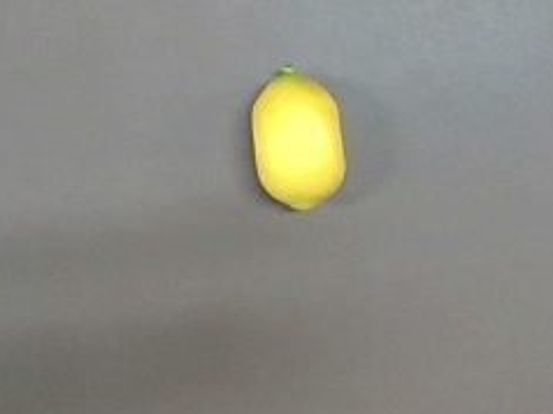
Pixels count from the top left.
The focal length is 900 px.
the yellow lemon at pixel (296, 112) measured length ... 92 millimeters
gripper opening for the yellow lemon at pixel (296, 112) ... 56 millimeters
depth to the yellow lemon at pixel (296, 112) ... 567 millimeters
